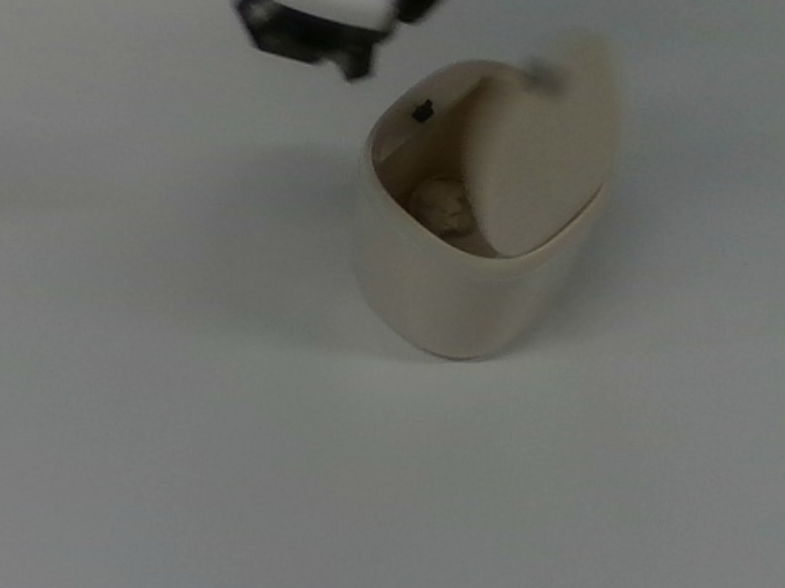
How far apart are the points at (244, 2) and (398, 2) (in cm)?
7.5
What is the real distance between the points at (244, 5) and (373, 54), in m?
0.094
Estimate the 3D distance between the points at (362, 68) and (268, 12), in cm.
9.8
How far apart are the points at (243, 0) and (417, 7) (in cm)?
9.5
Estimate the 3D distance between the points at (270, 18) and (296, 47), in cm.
2.6
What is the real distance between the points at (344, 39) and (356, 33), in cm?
0.9
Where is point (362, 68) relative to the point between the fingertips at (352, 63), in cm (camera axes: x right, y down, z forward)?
0.4, 0.6, -1.5
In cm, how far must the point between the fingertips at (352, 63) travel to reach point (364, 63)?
1.9
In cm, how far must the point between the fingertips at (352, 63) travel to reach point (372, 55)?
2.6
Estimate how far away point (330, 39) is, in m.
0.724
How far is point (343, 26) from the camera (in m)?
0.705
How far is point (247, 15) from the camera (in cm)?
68.6
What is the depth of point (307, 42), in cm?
70.5
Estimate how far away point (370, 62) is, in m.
0.756
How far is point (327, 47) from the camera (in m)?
0.718
